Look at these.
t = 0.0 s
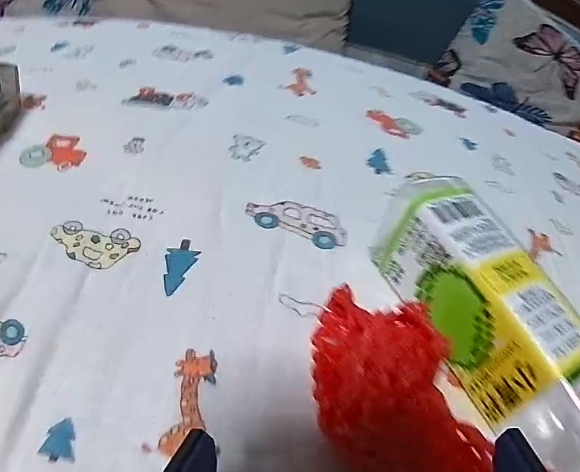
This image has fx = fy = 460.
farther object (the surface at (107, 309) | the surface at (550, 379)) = the surface at (107, 309)
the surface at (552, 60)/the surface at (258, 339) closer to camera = the surface at (258, 339)
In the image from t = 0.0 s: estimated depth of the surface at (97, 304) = 190 millimetres
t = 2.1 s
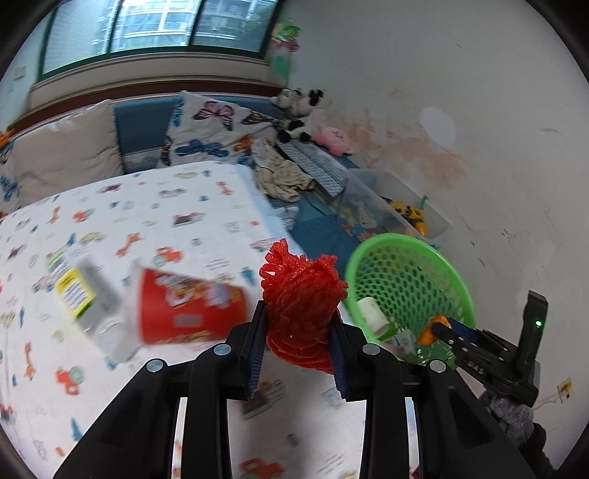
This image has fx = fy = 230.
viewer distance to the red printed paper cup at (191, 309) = 177 millimetres
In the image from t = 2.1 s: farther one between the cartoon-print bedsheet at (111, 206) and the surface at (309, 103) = the surface at (309, 103)
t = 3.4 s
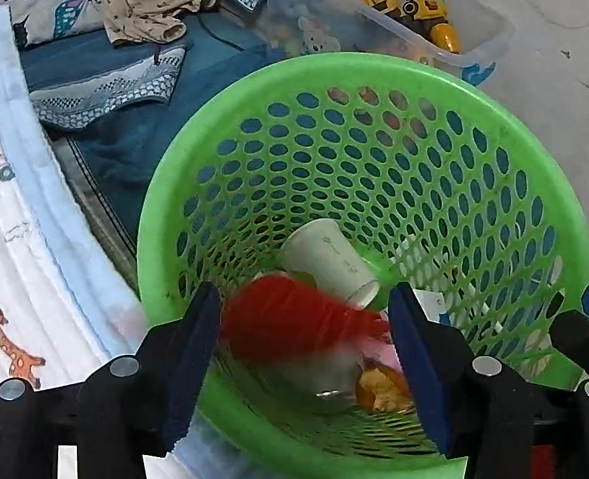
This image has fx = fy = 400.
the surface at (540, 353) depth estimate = 205 millimetres
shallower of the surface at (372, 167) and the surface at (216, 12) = the surface at (372, 167)
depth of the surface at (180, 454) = 155 millimetres
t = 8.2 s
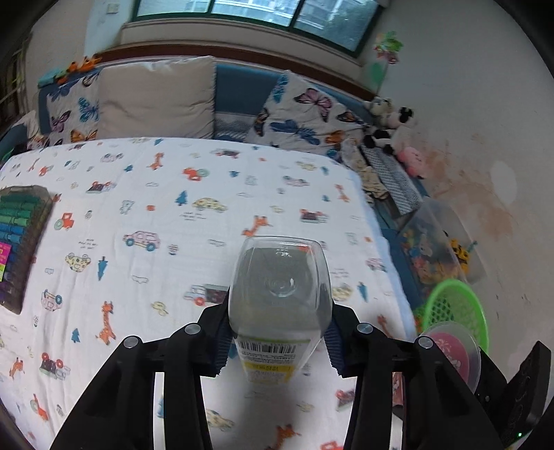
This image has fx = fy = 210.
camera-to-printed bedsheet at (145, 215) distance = 264 millimetres
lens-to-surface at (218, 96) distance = 872 millimetres
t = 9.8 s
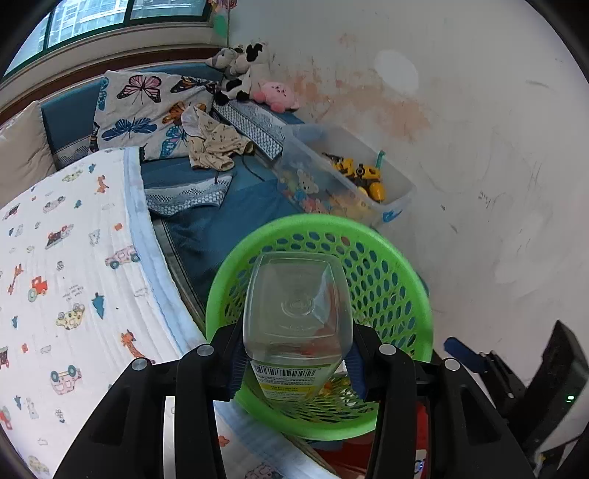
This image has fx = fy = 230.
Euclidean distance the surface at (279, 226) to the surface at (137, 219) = 198 millimetres
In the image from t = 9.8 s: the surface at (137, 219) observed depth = 254 millimetres
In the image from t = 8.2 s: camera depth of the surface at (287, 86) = 865 millimetres
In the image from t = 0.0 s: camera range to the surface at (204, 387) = 171 millimetres
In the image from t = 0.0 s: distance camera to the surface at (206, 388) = 171 millimetres
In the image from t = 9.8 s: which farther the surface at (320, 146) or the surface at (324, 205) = the surface at (320, 146)
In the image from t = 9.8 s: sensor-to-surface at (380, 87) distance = 626 millimetres
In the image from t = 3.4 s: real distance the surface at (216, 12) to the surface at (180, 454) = 968 millimetres
